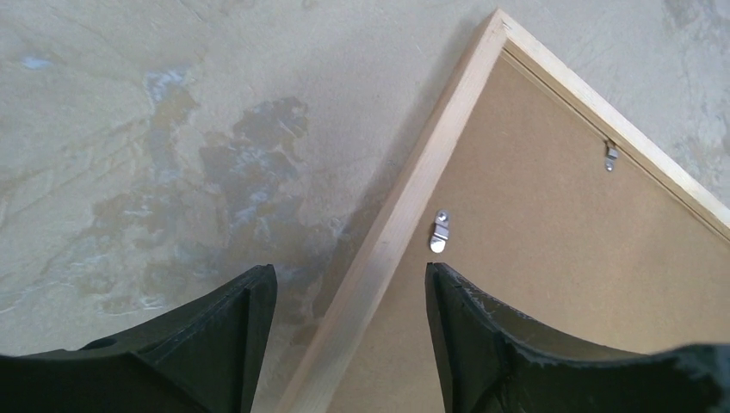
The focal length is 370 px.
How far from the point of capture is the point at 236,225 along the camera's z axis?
169mm

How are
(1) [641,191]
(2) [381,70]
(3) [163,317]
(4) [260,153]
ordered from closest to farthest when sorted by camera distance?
1. (3) [163,317]
2. (4) [260,153]
3. (2) [381,70]
4. (1) [641,191]

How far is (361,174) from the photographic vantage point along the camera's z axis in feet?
0.637

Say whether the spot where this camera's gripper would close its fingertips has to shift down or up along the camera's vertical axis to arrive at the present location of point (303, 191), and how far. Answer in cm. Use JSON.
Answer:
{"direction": "up", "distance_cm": 3.4}

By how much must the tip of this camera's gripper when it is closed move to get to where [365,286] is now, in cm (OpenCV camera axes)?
(0.5, 1.0, 2.2)

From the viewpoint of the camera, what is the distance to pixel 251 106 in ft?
0.587

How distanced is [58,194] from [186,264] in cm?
5.6

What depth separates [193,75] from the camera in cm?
17.1

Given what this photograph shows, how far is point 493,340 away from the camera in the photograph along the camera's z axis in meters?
0.076

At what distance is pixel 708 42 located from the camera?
1.077 feet

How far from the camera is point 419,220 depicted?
7.91 inches

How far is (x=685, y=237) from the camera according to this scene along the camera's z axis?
0.905ft

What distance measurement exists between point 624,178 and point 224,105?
26.2 centimetres

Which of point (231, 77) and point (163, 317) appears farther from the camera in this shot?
point (231, 77)

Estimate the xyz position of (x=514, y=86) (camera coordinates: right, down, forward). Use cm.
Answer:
(9.0, -7.8, 23.1)

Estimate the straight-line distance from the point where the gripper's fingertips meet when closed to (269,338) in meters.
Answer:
0.054

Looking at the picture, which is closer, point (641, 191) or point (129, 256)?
point (129, 256)

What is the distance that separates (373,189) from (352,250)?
0.111ft

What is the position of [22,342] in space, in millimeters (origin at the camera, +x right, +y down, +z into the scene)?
(-130, 49, 137)

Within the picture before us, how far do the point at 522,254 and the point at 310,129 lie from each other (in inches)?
5.69

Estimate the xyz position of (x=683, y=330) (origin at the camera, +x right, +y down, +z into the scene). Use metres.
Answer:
(0.222, 0.086, 0.260)

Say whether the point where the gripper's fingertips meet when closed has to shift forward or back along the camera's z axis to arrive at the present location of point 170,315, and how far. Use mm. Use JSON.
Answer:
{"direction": "back", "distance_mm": 56}

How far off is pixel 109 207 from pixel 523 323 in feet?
0.528

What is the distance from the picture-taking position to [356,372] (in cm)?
17.8

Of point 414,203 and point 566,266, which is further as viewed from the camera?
point 566,266

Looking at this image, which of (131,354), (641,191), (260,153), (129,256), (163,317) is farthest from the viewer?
(641,191)

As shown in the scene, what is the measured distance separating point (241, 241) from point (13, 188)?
87mm
